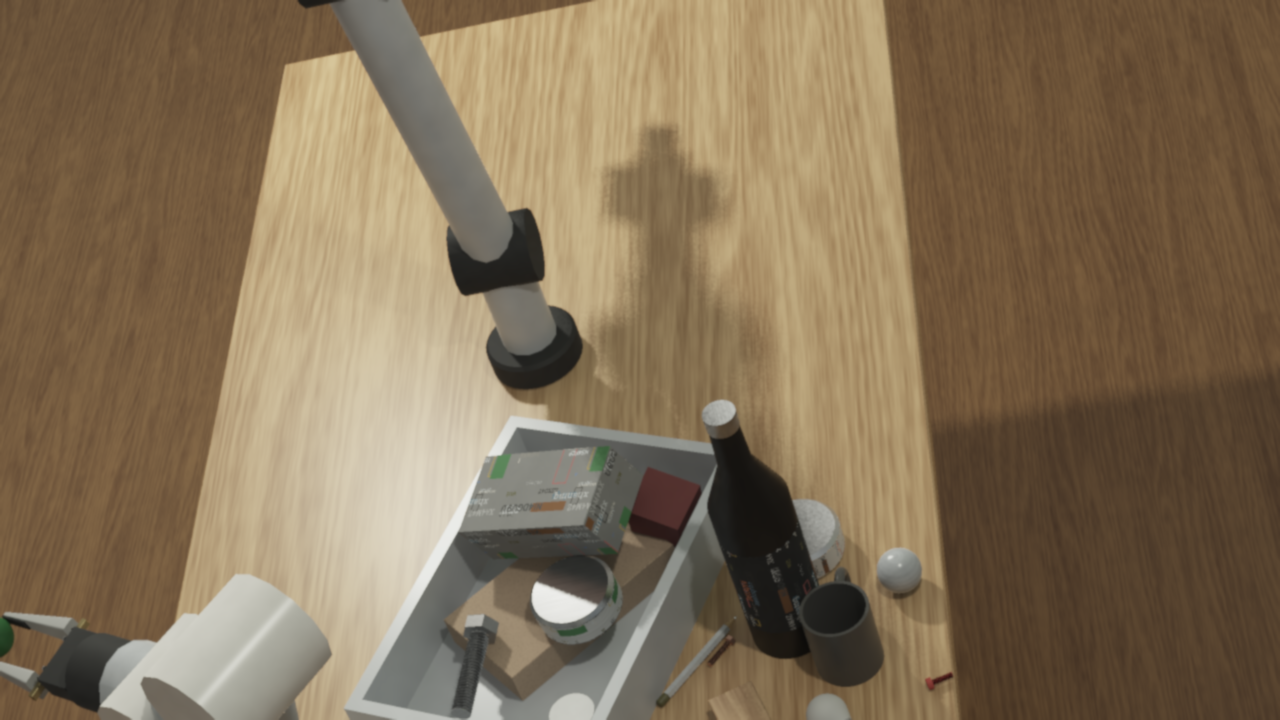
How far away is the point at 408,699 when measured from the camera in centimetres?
229.4

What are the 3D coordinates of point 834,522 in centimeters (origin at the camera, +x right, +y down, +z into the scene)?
(18.8, 15.7, 227.8)

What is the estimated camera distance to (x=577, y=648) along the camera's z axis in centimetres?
227.9

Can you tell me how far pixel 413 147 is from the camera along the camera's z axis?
2304 millimetres

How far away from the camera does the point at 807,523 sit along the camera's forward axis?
228.6cm

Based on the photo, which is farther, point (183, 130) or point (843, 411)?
point (183, 130)

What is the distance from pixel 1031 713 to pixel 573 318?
2.880 feet

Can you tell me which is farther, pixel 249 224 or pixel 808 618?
pixel 249 224

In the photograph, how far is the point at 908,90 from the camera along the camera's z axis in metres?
3.980

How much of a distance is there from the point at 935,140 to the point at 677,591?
1793 mm

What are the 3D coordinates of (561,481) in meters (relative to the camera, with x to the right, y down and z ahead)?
(-0.075, 0.117, 2.262)

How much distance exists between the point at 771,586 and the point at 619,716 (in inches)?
7.21

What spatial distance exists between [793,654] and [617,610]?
0.172 m

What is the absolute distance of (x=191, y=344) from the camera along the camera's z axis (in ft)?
13.098

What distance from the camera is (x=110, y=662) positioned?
2.148m

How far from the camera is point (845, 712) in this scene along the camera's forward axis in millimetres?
2124

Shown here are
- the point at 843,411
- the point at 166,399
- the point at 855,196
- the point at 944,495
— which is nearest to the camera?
the point at 843,411

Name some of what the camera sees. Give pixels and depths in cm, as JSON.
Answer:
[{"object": "bottle", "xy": [758, 537], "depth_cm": 209.9}, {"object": "box", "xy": [551, 503], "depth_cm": 225.3}]
